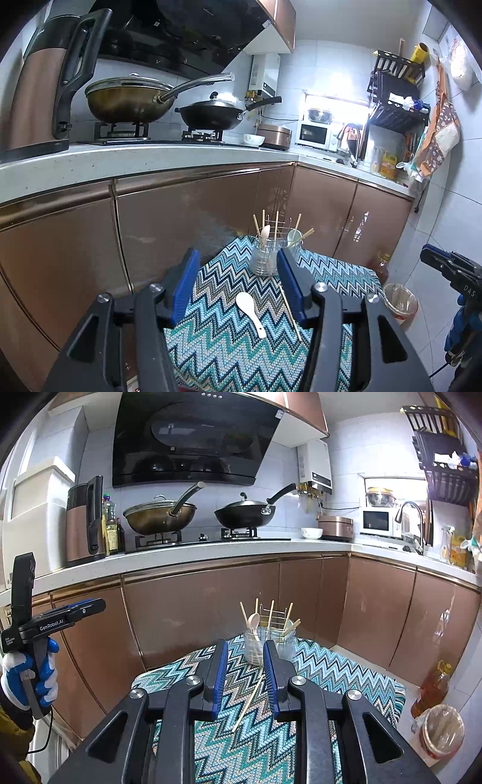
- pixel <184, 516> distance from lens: 67.7 centimeters
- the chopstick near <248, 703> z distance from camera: 39.3 centimeters
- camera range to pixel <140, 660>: 52.3 centimeters
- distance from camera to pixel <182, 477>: 85.7 centimeters
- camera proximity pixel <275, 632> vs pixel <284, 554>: Pixel <275, 632>
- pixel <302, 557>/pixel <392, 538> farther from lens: Pixel <392, 538>
